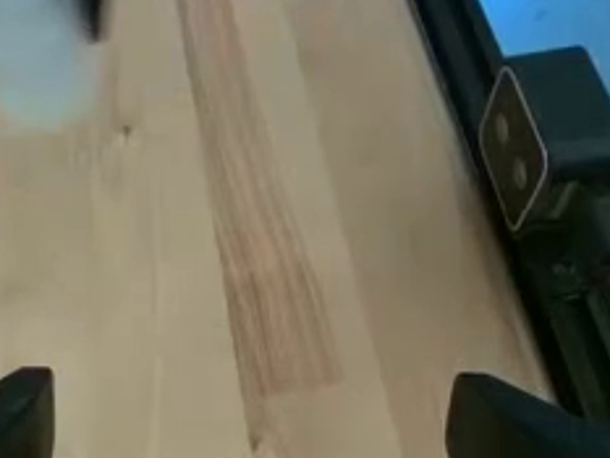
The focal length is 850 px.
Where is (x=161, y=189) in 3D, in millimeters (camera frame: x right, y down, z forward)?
(-58, -15, 333)

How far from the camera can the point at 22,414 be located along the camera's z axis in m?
0.09

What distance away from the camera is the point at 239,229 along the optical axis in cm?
32.1

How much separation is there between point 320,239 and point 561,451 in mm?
235

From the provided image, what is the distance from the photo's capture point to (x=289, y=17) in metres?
0.38

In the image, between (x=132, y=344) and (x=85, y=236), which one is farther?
(x=85, y=236)

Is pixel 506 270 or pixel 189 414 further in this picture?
pixel 506 270

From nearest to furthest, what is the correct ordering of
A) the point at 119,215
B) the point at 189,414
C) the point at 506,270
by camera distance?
1. the point at 189,414
2. the point at 506,270
3. the point at 119,215

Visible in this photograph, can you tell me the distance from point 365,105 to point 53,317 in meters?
0.15

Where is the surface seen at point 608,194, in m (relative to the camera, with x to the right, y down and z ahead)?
(0.089, -0.010, 0.270)

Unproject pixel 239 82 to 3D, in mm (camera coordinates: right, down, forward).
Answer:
(-29, -61, 360)

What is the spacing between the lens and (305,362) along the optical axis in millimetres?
291

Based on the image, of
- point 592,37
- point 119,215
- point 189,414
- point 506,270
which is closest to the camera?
point 189,414

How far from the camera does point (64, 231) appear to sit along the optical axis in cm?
32.6

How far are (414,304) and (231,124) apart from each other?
0.11m

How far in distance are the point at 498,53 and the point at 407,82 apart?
0.04 m

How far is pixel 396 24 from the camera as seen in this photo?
14.65 inches

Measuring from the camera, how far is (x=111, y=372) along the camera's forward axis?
293 millimetres

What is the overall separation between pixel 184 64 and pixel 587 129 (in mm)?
175

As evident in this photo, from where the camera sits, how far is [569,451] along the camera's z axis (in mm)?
83

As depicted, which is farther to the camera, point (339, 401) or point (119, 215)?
point (119, 215)

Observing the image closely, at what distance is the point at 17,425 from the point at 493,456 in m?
0.05

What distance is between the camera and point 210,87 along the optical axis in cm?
35.9
